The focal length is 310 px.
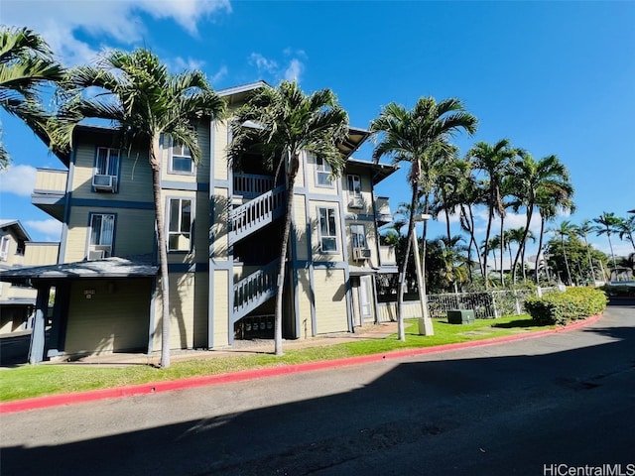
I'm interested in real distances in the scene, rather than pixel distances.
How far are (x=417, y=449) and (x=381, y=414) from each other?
1375 millimetres

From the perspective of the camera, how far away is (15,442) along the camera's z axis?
4.91 metres

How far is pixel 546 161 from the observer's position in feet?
76.9

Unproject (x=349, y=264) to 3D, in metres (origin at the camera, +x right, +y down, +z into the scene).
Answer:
(1.90, 1.55, 18.27)

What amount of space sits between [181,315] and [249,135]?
313 inches

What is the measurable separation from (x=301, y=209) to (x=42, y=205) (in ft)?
37.0

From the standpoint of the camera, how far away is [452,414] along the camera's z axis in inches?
217

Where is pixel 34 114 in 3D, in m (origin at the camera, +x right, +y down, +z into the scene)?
(-7.99, -3.48, 8.76)

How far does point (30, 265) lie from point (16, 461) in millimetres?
11617

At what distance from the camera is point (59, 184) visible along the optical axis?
13438 mm

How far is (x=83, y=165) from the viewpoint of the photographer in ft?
45.3

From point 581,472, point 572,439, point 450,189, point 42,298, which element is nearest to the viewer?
point 581,472

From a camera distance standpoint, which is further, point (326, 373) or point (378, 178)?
point (378, 178)

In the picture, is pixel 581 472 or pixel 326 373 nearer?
pixel 581 472

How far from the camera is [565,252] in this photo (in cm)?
6431

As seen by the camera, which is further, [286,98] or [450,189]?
[450,189]

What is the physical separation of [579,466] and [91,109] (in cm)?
1322

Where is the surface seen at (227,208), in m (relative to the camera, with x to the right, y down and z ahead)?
(-4.03, -1.31, 13.94)

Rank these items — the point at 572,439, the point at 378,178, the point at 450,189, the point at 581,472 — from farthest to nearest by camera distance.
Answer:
the point at 450,189 → the point at 378,178 → the point at 572,439 → the point at 581,472

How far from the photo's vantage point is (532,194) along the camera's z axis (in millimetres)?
24125

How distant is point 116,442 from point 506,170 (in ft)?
88.6

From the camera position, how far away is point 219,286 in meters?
13.1

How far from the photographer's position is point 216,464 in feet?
13.1
